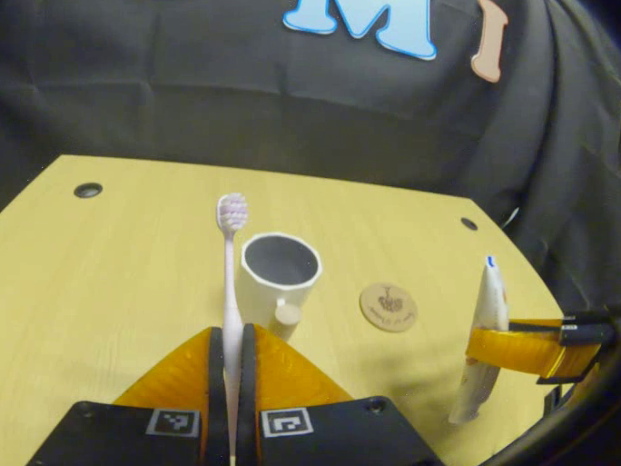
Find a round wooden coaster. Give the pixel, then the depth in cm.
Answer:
(389, 307), 41.4 cm

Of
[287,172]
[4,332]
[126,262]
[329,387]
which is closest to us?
[329,387]

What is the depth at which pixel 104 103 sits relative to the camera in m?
0.509

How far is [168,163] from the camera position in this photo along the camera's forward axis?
628mm

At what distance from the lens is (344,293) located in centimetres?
42.1

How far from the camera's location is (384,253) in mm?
529

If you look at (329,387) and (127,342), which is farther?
(127,342)

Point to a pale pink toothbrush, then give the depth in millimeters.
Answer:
(232,214), 178 millimeters

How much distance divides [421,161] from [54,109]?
104.6 centimetres

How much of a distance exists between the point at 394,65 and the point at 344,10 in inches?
7.70

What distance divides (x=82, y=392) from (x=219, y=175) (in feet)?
1.856

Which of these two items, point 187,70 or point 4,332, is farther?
point 187,70

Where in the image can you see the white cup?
(277, 272)

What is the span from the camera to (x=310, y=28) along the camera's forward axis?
0.512 m

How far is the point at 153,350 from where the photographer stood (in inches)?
10.23

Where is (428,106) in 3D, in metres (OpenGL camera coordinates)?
(0.344, 0.360, -0.673)

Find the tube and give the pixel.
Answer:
[491, 297]

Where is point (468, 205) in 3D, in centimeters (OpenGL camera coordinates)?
(53.2, 8.3, -85.6)

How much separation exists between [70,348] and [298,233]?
41.0cm

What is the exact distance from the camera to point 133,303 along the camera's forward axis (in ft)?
0.989

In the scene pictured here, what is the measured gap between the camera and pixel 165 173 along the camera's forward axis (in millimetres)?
584
